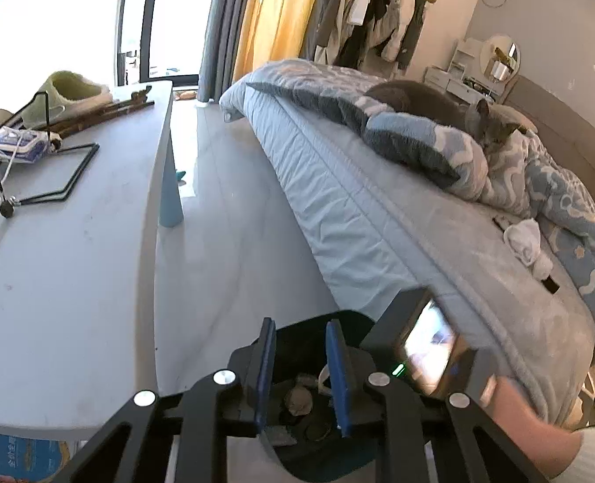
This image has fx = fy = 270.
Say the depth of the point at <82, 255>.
Roughly 17.4 centimetres.
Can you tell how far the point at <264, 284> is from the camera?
Roughly 73.9 centimetres.
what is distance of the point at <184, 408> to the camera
Roughly 5.8 centimetres.
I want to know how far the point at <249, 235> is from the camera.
Roughly 85.7 centimetres.
